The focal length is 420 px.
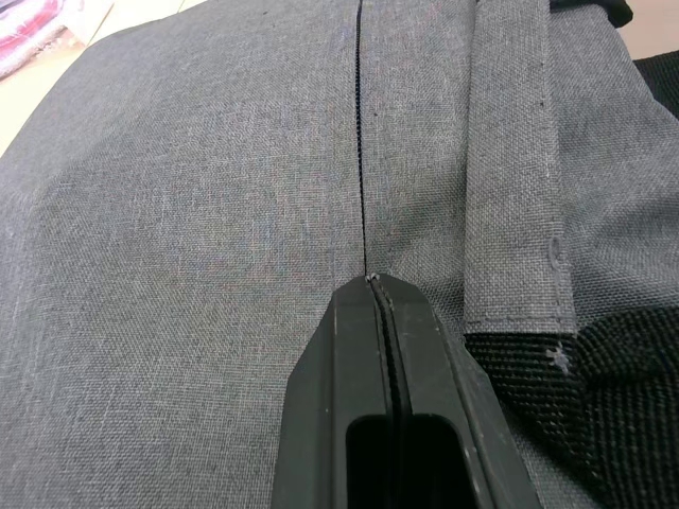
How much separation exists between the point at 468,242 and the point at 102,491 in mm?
93

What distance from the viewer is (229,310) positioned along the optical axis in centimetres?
10.1

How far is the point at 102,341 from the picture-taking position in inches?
4.04

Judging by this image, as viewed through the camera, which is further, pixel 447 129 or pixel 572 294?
pixel 447 129

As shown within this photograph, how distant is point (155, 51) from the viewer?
0.565ft

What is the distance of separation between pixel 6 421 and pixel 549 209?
132 millimetres

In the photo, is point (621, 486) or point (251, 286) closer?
point (621, 486)

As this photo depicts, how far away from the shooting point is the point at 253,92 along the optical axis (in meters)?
0.129

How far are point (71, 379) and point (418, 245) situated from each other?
0.091m

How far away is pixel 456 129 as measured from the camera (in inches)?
4.11

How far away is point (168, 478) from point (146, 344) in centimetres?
3.2

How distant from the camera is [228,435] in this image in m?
0.085

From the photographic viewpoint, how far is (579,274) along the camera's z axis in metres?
0.081

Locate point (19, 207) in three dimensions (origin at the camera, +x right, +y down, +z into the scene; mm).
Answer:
(-100, -15, 127)

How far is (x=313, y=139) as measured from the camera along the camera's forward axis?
11.5cm

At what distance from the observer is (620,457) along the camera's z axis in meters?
0.067

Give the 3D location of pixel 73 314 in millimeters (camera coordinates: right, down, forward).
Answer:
(-71, 16, 108)

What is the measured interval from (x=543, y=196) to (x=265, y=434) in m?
0.074

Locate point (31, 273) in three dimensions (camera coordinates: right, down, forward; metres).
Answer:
(-0.088, 0.005, 0.116)

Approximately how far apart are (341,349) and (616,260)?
0.199 feet
